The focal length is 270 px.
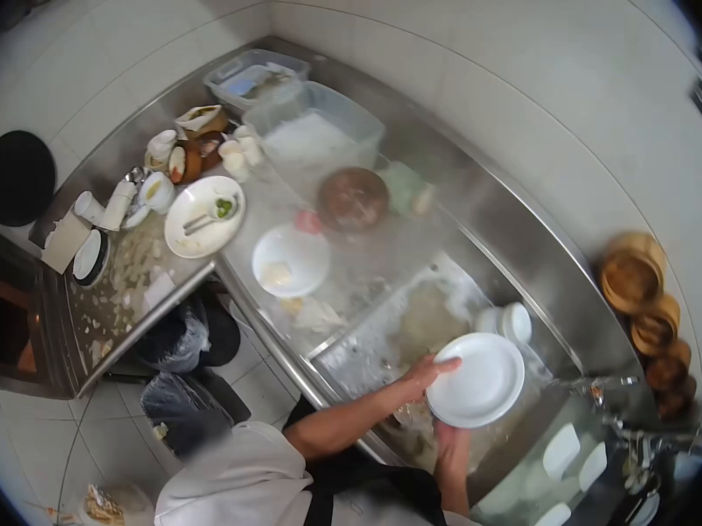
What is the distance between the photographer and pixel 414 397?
46.2 centimetres

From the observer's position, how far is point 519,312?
0.599 meters

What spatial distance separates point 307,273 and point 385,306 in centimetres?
25.9

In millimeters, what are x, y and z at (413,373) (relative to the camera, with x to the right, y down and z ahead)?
(119, 209, 474)

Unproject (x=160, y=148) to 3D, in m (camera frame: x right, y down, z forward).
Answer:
(-0.649, -0.387, 0.694)

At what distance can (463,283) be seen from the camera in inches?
30.25

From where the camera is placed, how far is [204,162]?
71.8 cm

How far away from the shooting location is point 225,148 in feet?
2.333

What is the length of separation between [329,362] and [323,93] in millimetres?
728

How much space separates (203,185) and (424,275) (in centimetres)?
71.6

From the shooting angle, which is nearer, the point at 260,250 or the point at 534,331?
the point at 260,250

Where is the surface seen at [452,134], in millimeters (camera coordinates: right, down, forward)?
(226, -282, 520)

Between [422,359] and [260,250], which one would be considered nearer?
[422,359]

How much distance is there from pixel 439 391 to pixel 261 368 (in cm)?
102.1

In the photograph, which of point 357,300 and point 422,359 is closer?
point 422,359

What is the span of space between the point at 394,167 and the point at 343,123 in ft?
0.609

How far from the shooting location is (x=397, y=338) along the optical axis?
28.69 inches

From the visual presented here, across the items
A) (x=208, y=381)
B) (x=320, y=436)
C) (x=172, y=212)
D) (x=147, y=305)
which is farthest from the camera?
(x=208, y=381)

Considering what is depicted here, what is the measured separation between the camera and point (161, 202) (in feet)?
2.191

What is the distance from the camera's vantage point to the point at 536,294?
60.0cm

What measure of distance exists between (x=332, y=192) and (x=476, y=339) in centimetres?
42.9

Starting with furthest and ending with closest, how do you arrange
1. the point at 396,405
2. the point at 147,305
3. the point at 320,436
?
the point at 147,305, the point at 396,405, the point at 320,436

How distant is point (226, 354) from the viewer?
1275 mm
